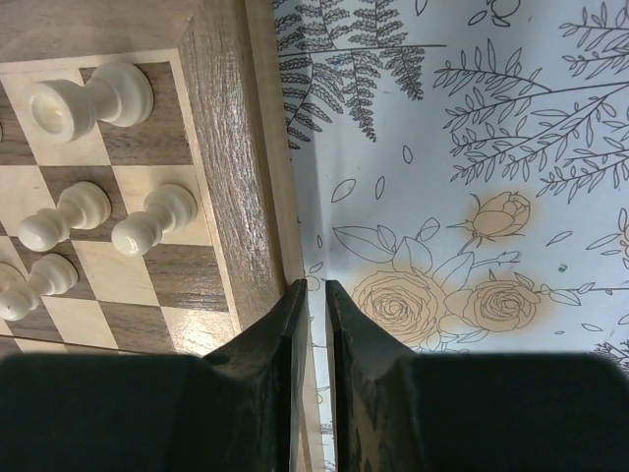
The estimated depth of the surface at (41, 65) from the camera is 12 cm.
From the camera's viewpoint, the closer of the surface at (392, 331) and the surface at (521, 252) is the surface at (521, 252).
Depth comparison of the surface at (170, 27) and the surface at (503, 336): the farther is the surface at (503, 336).
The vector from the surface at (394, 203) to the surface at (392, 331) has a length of 6 cm.
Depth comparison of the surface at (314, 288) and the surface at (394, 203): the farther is the surface at (314, 288).
